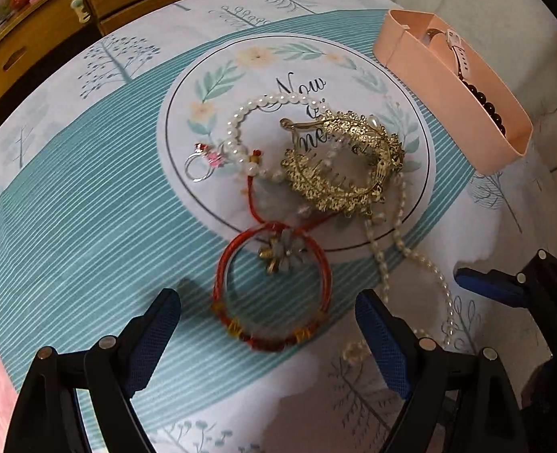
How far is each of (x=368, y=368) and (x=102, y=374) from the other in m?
0.129

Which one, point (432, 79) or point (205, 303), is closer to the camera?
point (205, 303)

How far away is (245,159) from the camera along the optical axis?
0.141 meters

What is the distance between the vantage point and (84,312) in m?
0.107

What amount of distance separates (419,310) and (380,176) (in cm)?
8.4

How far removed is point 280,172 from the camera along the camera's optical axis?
0.453 ft

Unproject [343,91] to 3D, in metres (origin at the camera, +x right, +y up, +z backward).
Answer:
(0.051, 0.102, -0.164)

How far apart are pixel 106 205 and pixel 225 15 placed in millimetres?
226

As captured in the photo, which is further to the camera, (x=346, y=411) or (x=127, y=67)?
(x=127, y=67)

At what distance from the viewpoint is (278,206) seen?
5.34 inches

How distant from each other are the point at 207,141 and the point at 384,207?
0.382 ft

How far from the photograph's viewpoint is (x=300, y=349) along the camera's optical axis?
0.117 metres

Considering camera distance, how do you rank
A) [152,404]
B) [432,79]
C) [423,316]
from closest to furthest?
1. [152,404]
2. [423,316]
3. [432,79]

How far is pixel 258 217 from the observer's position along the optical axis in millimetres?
132

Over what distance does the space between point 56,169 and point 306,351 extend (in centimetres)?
21.3

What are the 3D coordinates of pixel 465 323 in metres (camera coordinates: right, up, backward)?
(0.134, -0.068, -0.128)

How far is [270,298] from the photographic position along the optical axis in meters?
0.123

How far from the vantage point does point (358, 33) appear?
195 mm

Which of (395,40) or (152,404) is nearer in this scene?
(152,404)

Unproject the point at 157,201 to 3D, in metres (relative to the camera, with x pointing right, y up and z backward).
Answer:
(-0.069, 0.014, -0.129)

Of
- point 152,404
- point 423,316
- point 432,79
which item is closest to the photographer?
point 152,404

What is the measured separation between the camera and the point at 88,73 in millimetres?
154

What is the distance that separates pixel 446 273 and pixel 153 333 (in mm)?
171
